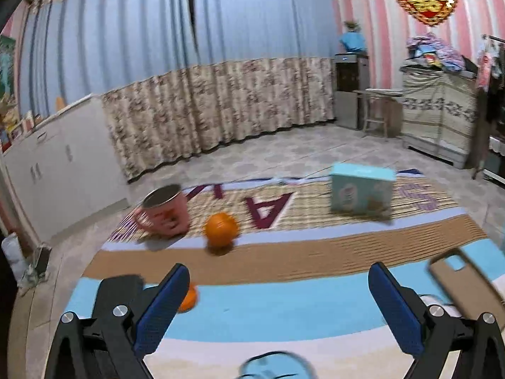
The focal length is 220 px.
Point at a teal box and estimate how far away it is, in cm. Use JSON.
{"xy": [359, 188], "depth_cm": 33.1}
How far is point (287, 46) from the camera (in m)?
2.14
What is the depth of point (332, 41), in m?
2.32
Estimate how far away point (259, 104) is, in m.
2.37
